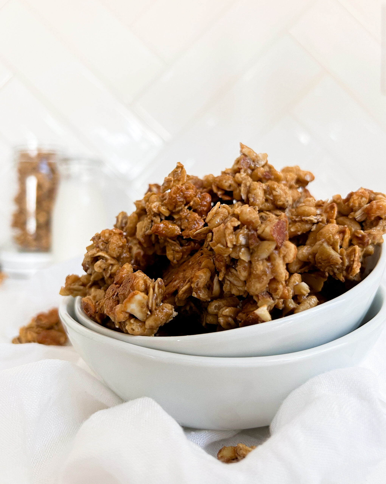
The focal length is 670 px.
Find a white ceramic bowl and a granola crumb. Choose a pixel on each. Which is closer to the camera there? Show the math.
White ceramic bowl: at (216, 375), depth ~ 28.7 cm
Granola crumb: at (43, 330), depth ~ 43.8 cm
Comparison: 28.7 < 43.8
Closer: white ceramic bowl
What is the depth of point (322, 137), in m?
0.658
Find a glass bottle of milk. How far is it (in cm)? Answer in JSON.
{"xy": [77, 207], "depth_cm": 63.9}
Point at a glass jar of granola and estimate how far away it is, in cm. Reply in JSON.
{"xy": [35, 198], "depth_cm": 68.1}
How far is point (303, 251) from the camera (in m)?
0.318
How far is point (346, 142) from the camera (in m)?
0.651
